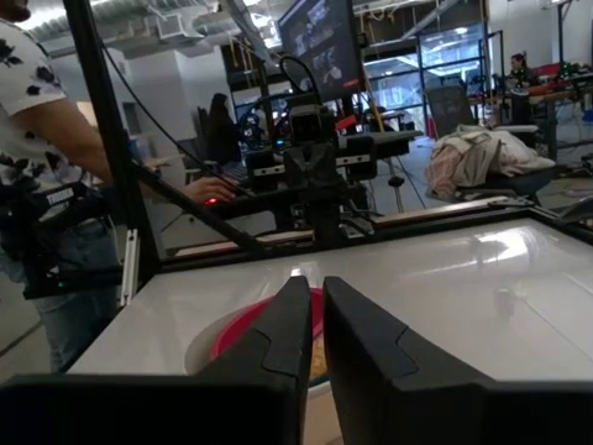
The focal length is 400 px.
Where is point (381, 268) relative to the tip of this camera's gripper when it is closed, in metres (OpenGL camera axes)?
(0.129, -0.055, -0.536)

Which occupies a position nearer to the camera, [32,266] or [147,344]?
[147,344]

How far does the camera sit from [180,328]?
22.50 inches

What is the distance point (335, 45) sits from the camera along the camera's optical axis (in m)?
1.177

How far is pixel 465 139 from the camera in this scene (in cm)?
220.2

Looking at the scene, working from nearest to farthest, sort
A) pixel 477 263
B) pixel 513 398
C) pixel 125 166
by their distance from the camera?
pixel 513 398 < pixel 477 263 < pixel 125 166

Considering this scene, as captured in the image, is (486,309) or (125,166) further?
(125,166)

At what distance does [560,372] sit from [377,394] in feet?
1.224

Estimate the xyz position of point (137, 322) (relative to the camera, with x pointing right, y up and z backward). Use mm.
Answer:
(-252, -157, -618)

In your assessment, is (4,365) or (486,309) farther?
(4,365)

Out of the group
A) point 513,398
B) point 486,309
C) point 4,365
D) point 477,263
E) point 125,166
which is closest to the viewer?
point 513,398

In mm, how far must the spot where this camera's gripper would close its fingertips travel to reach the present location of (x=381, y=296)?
468

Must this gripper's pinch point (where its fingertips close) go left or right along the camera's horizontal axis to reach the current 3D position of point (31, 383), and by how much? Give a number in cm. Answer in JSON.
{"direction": "left", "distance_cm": 2.7}

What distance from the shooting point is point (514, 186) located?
2194 mm

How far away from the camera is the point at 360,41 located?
111.4 centimetres

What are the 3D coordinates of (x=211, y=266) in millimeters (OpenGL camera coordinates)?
(-173, -89, -805)

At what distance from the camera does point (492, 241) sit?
26.36 inches

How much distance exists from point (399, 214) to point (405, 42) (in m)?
4.338

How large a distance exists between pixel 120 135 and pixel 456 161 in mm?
1860

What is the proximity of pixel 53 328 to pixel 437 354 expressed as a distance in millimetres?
974

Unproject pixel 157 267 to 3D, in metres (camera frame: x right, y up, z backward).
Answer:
(-0.281, -0.091, -0.791)

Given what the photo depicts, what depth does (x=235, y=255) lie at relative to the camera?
2.669ft

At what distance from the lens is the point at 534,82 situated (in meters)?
3.943

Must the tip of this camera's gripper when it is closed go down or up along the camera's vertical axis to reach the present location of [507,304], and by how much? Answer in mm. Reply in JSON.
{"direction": "down", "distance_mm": 77}

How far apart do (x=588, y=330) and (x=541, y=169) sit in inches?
84.88

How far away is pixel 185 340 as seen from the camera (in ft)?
1.745

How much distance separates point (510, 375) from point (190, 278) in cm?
55.8
